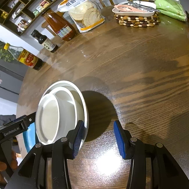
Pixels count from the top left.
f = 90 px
* **distance the bowls near (62, 112) to point (64, 131):** 1 inch
* **camera depth of the bowls near (62, 112):** 5 inches
* **nearer item, point (131, 147) vs point (136, 85):** Point (131, 147)
* **farthest of point (87, 156) and point (130, 136):** Point (87, 156)
